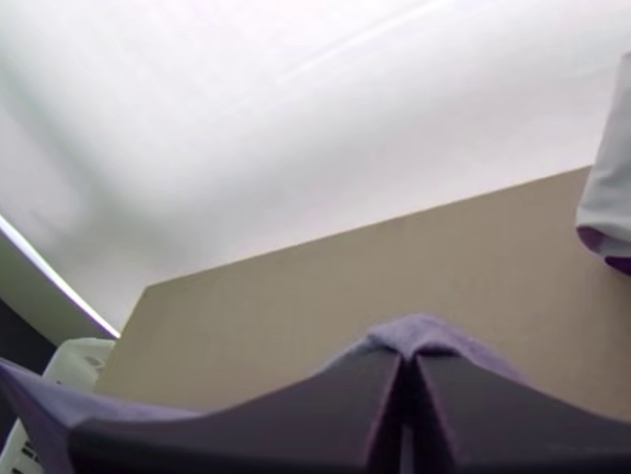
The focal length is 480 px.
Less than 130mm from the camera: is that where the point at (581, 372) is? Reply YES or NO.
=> NO
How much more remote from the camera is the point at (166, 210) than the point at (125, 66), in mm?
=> About 196mm
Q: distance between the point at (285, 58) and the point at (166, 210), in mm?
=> About 390mm
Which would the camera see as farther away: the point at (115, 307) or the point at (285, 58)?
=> The point at (115, 307)
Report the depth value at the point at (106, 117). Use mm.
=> About 708mm
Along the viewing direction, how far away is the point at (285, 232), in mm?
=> About 766mm
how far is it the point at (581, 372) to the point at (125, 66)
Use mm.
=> About 662mm
